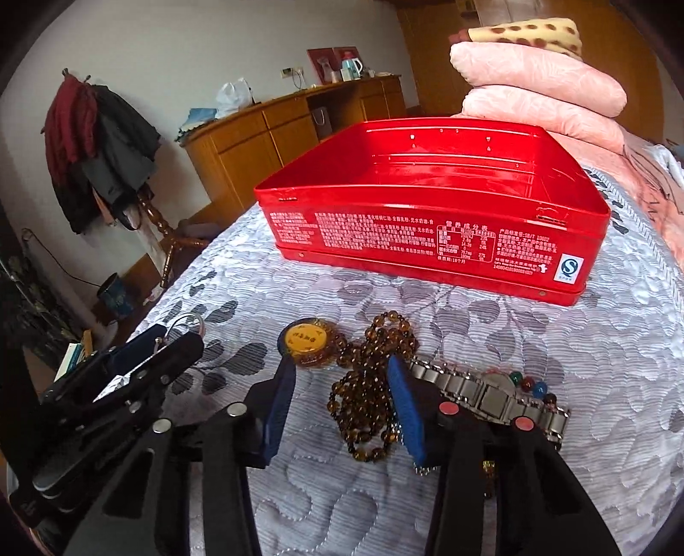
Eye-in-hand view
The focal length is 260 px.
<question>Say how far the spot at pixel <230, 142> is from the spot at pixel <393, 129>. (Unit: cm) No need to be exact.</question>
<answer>134</answer>
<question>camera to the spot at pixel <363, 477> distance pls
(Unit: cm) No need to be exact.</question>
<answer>9</answer>
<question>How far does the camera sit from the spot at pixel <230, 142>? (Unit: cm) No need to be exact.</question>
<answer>124</answer>
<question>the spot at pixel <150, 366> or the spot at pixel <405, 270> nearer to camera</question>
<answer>spot at pixel <150, 366></answer>
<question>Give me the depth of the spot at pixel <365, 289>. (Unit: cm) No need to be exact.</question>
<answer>18</answer>
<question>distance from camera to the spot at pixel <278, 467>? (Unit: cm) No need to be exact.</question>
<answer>10</answer>
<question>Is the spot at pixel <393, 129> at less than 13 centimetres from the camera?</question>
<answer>No.</answer>
